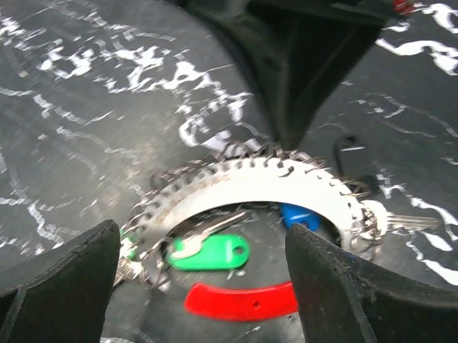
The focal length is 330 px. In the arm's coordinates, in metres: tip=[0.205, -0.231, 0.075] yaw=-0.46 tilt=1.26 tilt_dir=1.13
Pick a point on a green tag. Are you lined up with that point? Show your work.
Green tag: at (223, 254)
Going straight down, the gripper lands at: (206, 251)
Error right in the picture ≈ 0.010 m
Error up in the picture ≈ -0.002 m
Picture right, in the arm's axes = (cos(yaw), sin(yaw)) = (cos(-0.46), sin(-0.46)) = (0.896, -0.444)
Picture up, in the arm's axes = (-sin(yaw), cos(yaw)) = (0.444, 0.896)
Move = error right * picture right + error up * picture up = 0.010 * (0.896, -0.444) + (-0.002) * (0.444, 0.896) = (0.008, -0.006) m
New position = tip + move = (0.205, -0.231) + (0.008, -0.006) = (0.213, -0.237) m
Length of the move = sqrt(0.008^2 + (-0.006)^2) = 0.010 m
Lined up (within 0.02 m)? 0.010 < 0.02, so yes
